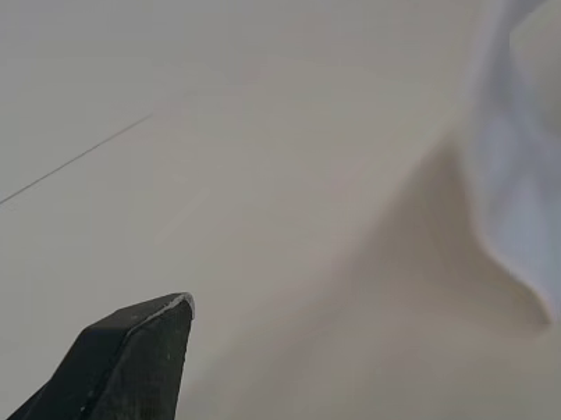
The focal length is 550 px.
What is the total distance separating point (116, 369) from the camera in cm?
6.9

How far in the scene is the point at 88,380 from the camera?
66 mm

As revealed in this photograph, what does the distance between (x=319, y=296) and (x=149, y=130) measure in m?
0.12

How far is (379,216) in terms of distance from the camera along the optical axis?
211 millimetres

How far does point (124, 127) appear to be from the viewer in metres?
0.26

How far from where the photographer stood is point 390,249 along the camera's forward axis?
0.651 ft

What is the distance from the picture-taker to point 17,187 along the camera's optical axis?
0.24m

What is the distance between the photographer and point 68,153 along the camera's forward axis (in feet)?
0.83

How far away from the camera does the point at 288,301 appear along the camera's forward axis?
185mm

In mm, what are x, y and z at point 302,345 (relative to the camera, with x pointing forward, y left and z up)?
(170, -7, -42)

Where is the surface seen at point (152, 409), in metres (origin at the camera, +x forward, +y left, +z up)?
(0.078, 0.018, -0.028)

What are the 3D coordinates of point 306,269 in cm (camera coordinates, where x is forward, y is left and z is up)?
(19.5, -1.0, -2.1)

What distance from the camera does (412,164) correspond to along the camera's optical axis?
230 mm
